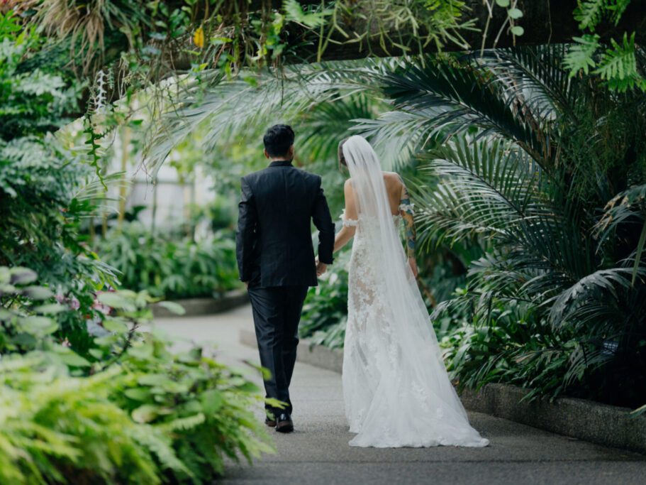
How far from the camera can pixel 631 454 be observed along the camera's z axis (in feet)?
18.0

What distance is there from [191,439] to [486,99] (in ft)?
11.8

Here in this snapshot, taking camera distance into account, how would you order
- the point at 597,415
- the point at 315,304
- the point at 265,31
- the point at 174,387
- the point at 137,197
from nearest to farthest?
1. the point at 174,387
2. the point at 265,31
3. the point at 597,415
4. the point at 315,304
5. the point at 137,197

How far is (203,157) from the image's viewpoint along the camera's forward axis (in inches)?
646

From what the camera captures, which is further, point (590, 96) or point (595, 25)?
point (590, 96)

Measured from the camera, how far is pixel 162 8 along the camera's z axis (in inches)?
182

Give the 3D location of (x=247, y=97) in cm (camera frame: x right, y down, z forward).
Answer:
(-67, -127, 793)

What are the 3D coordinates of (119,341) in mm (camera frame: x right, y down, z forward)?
(-1023, 499, 4528)

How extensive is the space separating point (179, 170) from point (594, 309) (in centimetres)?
1227

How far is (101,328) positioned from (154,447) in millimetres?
1340

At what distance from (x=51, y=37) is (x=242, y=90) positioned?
10.8 feet

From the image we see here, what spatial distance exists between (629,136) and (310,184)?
2.15 m

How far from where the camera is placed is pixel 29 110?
427 cm

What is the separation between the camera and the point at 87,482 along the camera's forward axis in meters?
3.73

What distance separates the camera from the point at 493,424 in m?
6.51

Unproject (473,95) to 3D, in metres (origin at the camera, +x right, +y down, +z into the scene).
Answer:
(1.09, -1.06, 6.53)

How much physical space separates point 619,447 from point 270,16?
3375 mm

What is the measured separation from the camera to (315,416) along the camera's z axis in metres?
6.95

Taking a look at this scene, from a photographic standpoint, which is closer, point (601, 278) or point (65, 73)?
point (65, 73)

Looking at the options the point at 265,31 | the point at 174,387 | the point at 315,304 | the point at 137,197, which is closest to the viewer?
the point at 174,387

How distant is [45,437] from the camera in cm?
344

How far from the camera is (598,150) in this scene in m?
6.17

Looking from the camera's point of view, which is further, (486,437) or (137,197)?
(137,197)
